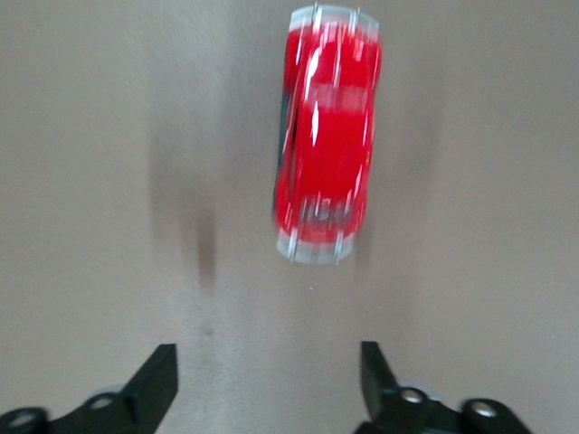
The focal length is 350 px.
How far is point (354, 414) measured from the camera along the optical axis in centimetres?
21.1

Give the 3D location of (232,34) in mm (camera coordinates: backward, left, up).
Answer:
(-170, 29, 91)

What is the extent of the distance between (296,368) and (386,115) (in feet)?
0.492

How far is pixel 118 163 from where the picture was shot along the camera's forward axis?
17.5 centimetres

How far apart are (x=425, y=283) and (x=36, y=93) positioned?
22.4cm

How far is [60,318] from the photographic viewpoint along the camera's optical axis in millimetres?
184

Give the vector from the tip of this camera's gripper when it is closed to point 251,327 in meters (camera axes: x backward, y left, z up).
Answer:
(-0.031, 0.013, 0.003)

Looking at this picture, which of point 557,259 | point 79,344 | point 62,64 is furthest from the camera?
point 557,259

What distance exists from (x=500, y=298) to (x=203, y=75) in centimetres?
20.9

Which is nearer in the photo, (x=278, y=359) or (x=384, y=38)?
(x=384, y=38)

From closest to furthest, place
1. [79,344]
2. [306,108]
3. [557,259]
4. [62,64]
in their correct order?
1. [306,108]
2. [62,64]
3. [79,344]
4. [557,259]

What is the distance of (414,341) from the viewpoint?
0.207 metres

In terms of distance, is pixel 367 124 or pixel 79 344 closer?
pixel 367 124

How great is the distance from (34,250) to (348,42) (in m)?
0.180

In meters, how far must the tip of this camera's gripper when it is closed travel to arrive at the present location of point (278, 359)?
0.040

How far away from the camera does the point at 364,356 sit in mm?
140

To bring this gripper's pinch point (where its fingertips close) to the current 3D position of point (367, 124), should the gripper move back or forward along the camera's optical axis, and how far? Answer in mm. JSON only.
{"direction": "back", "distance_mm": 23}

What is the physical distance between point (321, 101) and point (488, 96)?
110 millimetres

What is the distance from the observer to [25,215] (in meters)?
0.174

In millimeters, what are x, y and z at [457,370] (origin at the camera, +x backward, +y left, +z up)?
(-213, -101, -92)

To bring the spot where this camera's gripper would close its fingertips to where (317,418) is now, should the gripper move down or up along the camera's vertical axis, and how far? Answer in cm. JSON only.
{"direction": "down", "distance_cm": 5.6}

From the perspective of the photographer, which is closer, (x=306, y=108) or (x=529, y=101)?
(x=306, y=108)

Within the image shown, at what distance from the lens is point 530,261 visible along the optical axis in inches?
8.13

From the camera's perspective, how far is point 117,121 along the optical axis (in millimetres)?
172

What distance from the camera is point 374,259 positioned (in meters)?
0.196

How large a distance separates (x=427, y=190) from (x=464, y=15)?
0.301ft

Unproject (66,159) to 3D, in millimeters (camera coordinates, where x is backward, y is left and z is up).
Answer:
(-172, 112, 30)
